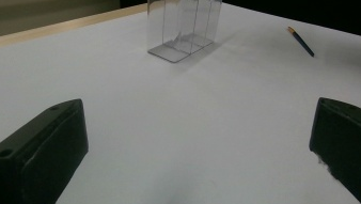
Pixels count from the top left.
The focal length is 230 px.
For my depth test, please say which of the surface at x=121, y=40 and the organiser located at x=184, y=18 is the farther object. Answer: surface at x=121, y=40
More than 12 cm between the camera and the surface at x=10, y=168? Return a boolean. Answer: False
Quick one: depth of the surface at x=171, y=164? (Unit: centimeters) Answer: 20.2
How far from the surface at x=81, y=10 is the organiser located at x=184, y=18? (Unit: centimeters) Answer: 152.5
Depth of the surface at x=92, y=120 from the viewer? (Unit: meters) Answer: 0.235
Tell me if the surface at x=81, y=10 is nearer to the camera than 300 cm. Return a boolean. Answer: True
